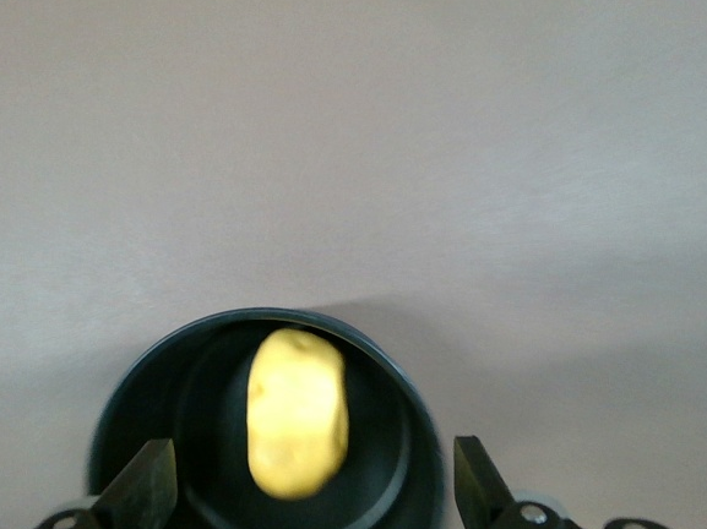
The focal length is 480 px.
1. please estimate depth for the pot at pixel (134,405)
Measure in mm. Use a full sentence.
Along the camera's viewing axis, the pot at pixel (134,405) is 250 millimeters out.
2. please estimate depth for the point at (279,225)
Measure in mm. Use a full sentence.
Along the camera's viewing axis, the point at (279,225) is 306 millimeters out.
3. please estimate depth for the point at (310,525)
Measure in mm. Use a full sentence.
Along the camera's viewing axis, the point at (310,525) is 287 millimeters out.
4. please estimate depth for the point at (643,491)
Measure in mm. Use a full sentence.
Along the camera's viewing axis, the point at (643,491) is 292 millimeters out.
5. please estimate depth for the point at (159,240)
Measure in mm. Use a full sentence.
Along the camera's viewing axis, the point at (159,240) is 308 millimeters out.
